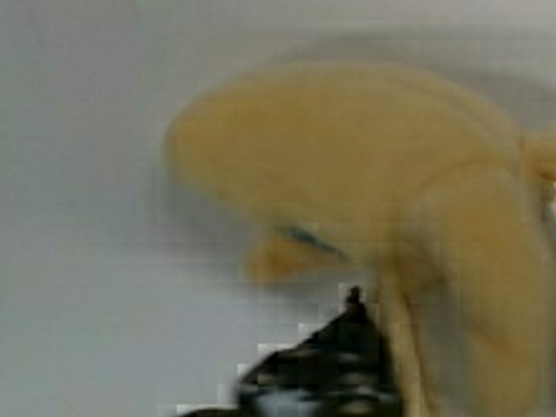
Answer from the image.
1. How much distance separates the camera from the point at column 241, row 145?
Approximately 0.175 meters
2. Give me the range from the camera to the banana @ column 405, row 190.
Approximately 0.161 meters
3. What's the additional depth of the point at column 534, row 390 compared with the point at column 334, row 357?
Approximately 0.022 meters
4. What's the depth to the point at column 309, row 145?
Approximately 0.168 meters
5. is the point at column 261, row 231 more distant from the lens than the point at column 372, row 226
Yes
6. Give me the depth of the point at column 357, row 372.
Approximately 0.125 meters
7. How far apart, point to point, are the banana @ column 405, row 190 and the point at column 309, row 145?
Approximately 0.023 meters
